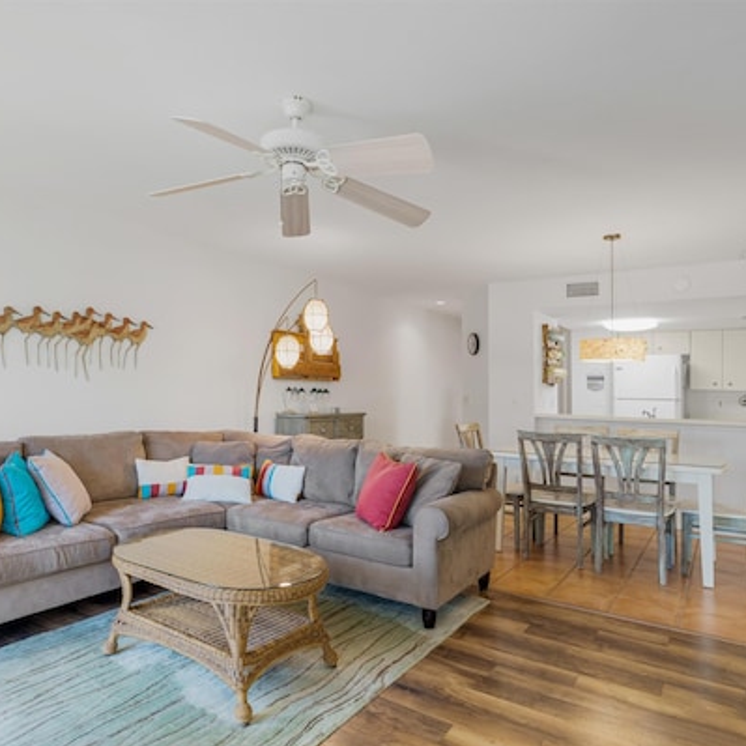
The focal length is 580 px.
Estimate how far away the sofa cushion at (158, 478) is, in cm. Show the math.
Opposite edges: (136, 478), (187, 478)
True size ~ 35.0 cm
Size in pixels = 187 - 136 = 51 px
Depth = focal length * true size / size in pixels = 580 * 35.0 / 51 = 398.0 cm
